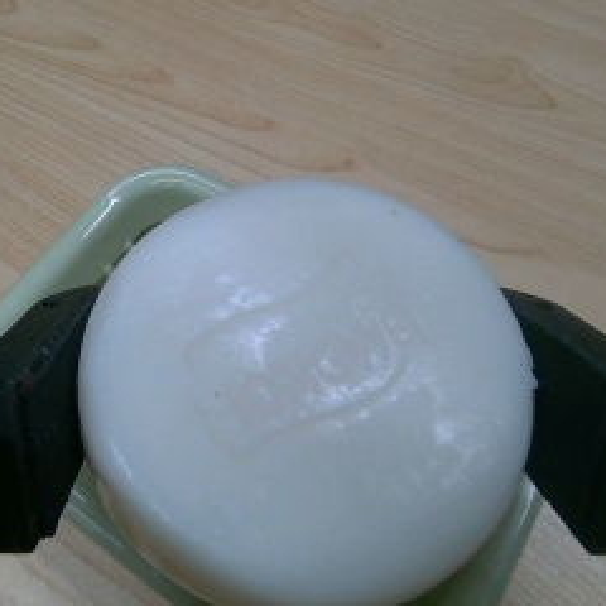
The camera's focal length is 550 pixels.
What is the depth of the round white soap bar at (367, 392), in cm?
7.6
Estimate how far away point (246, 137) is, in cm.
19.5
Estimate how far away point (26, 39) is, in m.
0.229
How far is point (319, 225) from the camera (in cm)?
8.1
